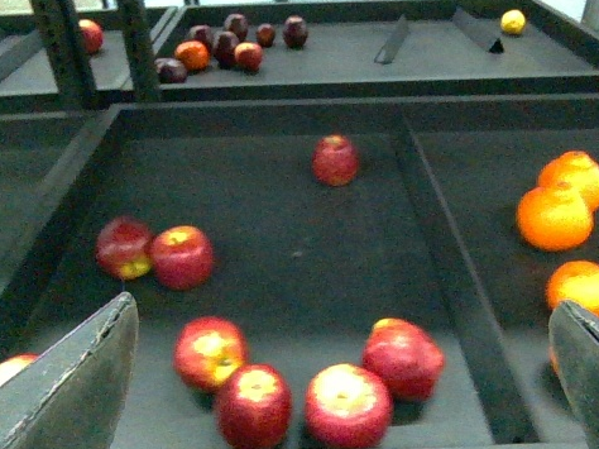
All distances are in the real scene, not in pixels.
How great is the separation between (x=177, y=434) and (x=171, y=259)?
0.220m

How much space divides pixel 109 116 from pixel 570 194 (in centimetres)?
79.5

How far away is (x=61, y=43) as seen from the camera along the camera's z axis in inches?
36.86

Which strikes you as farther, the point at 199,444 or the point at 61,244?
the point at 61,244

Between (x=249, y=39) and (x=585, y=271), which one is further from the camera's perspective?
(x=249, y=39)

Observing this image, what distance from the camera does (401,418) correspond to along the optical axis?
1.676 feet

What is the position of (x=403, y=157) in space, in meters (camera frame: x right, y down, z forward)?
(0.185, -0.119, 0.888)

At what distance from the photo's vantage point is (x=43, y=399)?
7.1 centimetres

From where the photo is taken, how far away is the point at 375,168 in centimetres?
90.6

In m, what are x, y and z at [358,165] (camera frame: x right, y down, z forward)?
(0.107, -0.109, 0.917)

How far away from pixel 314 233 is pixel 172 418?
0.352 metres

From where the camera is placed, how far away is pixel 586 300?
0.561 metres

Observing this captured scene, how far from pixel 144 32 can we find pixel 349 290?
25.24 inches

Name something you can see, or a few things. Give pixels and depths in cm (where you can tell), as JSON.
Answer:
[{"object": "back tray", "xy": [334, 51]}, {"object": "divider", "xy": [454, 272], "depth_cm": 63.2}, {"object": "small yellow fruit", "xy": [512, 20]}]

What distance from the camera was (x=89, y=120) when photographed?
931 millimetres

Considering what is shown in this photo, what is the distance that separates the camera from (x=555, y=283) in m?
0.595

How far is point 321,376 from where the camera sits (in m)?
0.490

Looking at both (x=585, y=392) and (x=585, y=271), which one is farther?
(x=585, y=271)
